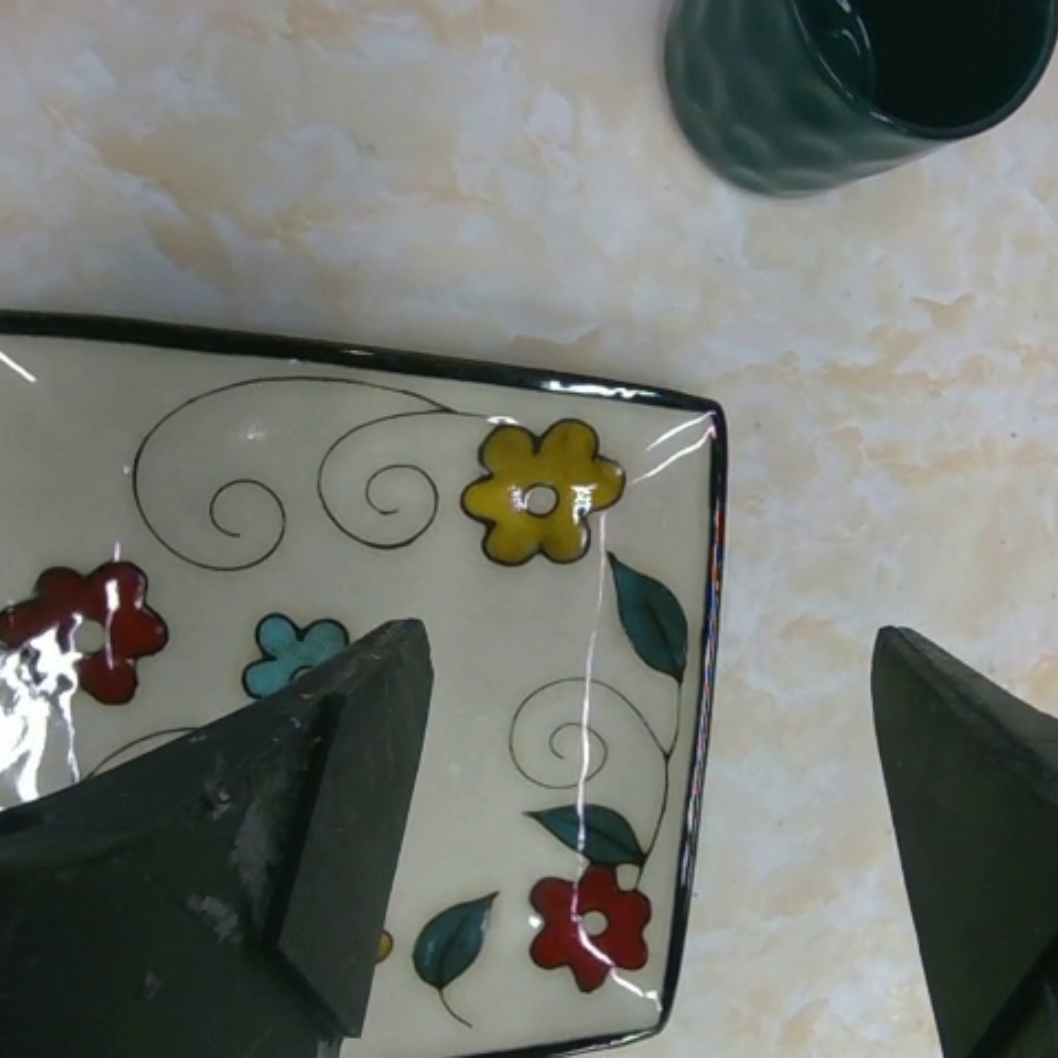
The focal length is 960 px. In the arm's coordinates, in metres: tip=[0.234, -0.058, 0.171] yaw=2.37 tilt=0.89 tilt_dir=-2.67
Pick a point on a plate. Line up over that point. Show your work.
Plate: at (217, 494)
Going straight down, the gripper lands at: (461, 575)
Error right in the picture ≈ -0.067 m
Error up in the picture ≈ 0.024 m
Picture right, in the arm's axes = (cos(yaw), sin(yaw)) = (cos(2.37), sin(2.37)) = (-0.717, 0.697)
Picture up, in the arm's axes = (-sin(yaw), cos(yaw)) = (-0.697, -0.717)
Move = error right × picture right + error up × picture up = -0.067 × (-0.717, 0.697) + 0.024 × (-0.697, -0.717) = (0.031, -0.064) m
New position = tip + move = (0.234, -0.058) + (0.031, -0.064) = (0.265, -0.122) m
Distance to move = √(0.031² + (-0.064)²) = 0.071 m
Lined up before moving (within 0.02 m)? 0.071 ≥ 0.02, so no
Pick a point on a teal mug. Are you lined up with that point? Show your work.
Teal mug: at (818, 87)
Going straight down, the gripper lands at: (461, 575)
Error right in the picture ≈ 0.077 m
Error up in the picture ≈ 0.128 m
Picture right, in the arm's axes = (cos(yaw), sin(yaw)) = (cos(2.37), sin(2.37)) = (-0.717, 0.697)
Picture up, in the arm's axes = (-sin(yaw), cos(yaw)) = (-0.697, -0.717)
Move = error right × picture right + error up × picture up = 0.077 × (-0.717, 0.697) + 0.128 × (-0.697, -0.717) = (-0.144, -0.038) m
New position = tip + move = (0.234, -0.058) + (-0.144, -0.038) = (0.090, -0.096) m
Distance to move = √((-0.144)² + (-0.038)²) = 0.149 m
Lined up (within 0.02 m)? 0.149 ≥ 0.02, so no
